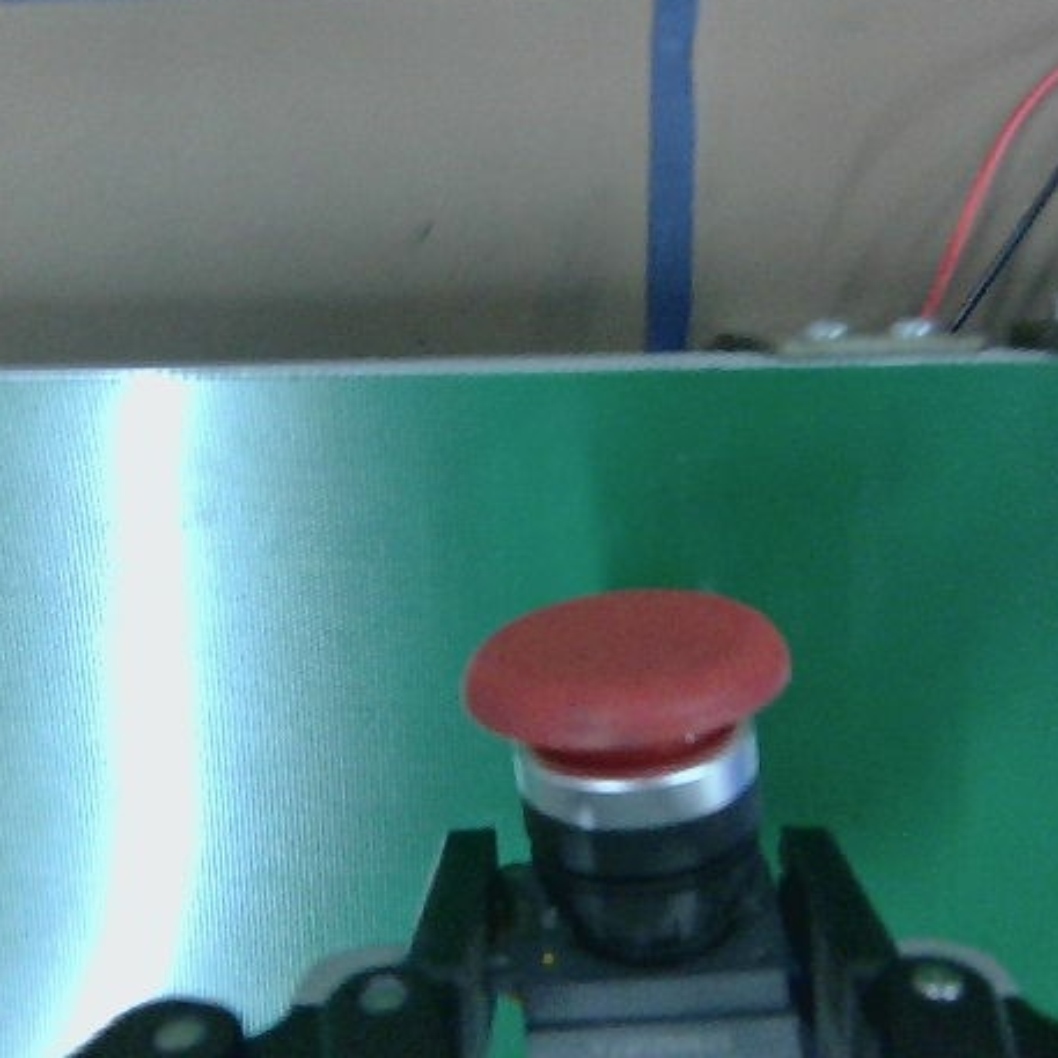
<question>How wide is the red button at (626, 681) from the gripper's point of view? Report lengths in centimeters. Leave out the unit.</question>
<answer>4.1</answer>
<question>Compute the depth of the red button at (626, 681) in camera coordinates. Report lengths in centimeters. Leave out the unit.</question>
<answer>13.3</answer>
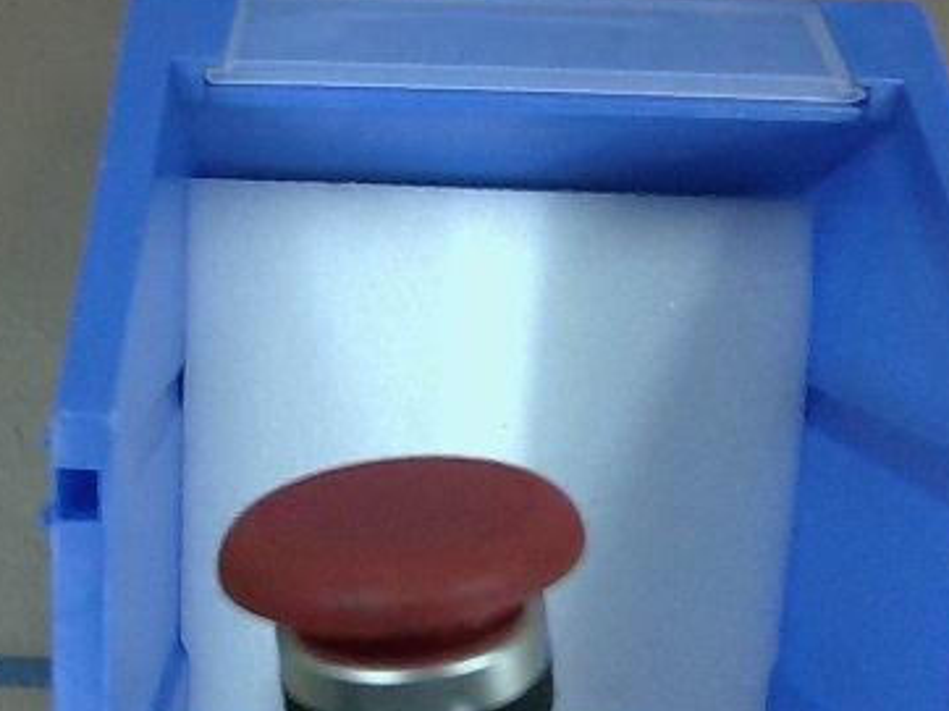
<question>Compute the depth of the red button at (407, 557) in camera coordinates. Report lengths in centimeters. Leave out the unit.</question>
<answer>13.5</answer>
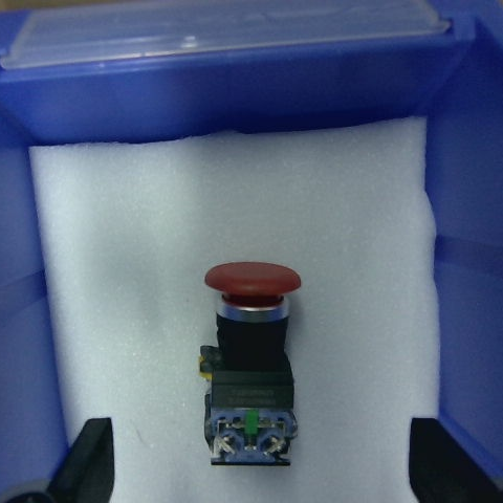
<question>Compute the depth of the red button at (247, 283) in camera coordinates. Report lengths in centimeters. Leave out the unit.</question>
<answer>18.3</answer>
